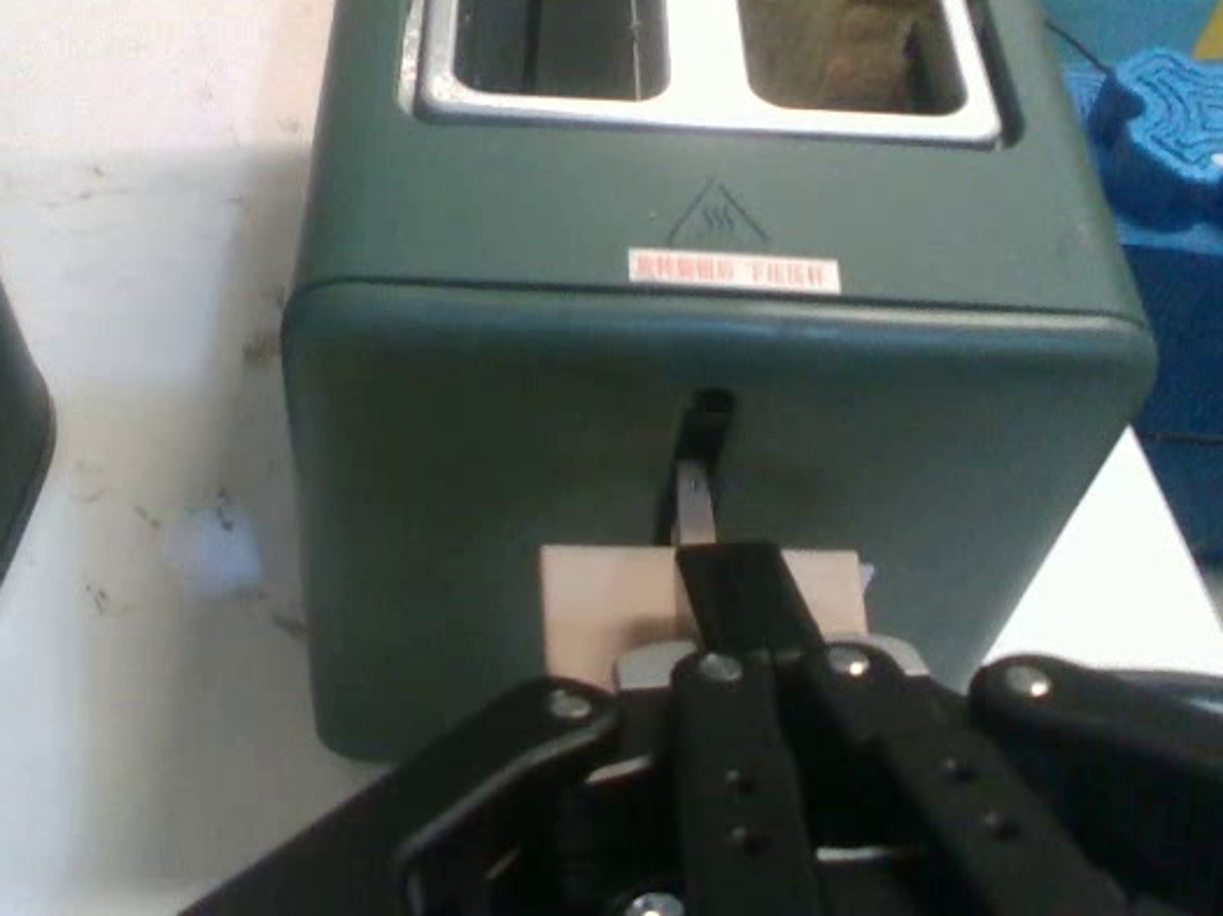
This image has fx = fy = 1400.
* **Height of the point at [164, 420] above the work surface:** 0.0 centimetres
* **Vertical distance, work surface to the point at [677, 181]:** 15.6 centimetres
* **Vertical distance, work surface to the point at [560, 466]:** 12.2 centimetres
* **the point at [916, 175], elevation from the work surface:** 15.6 centimetres
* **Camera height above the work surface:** 30.1 centimetres
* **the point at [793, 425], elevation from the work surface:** 13.6 centimetres
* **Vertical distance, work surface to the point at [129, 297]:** 0.0 centimetres
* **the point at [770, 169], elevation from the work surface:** 15.6 centimetres
